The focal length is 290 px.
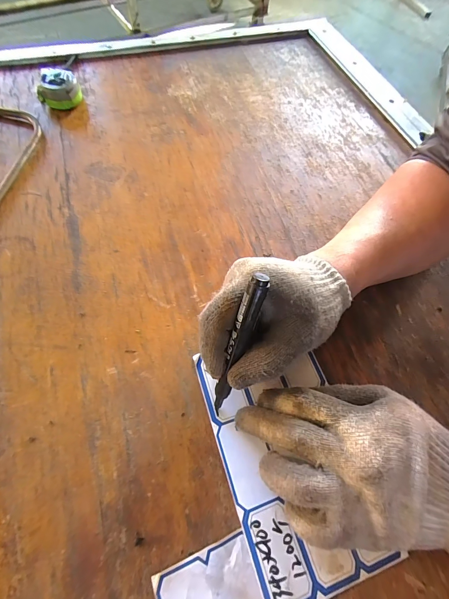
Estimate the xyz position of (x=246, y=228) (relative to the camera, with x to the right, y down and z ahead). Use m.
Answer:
(0.027, -0.089, 0.370)

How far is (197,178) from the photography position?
1.337 ft

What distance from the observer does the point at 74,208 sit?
1.218ft

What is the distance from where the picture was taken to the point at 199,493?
0.797ft

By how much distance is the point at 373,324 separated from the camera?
1.049ft

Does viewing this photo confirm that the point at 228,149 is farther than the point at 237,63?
No

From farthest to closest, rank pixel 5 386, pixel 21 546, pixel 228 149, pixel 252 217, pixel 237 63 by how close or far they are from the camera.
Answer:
1. pixel 237 63
2. pixel 228 149
3. pixel 252 217
4. pixel 5 386
5. pixel 21 546

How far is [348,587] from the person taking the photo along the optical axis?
22.0cm

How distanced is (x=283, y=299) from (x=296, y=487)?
131 mm

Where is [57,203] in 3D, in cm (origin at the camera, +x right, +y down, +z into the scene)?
(-21.3, -12.2, 37.3)

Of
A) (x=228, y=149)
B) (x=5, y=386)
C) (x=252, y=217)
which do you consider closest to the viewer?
(x=5, y=386)

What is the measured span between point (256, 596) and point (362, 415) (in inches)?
6.05

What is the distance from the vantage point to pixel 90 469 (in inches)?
9.72

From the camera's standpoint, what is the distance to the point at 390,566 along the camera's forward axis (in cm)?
22.6

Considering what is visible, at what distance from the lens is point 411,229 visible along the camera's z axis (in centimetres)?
28.9

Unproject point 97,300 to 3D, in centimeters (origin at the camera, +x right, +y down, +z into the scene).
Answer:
(-13.7, 0.1, 31.6)

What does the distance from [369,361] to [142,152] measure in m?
0.404

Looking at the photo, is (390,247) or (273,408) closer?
(273,408)

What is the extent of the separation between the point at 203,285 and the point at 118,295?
3.69 inches

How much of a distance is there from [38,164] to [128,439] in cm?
38.0

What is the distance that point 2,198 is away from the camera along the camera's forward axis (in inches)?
14.54

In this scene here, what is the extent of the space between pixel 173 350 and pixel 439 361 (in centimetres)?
27.6

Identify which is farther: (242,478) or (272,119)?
(272,119)
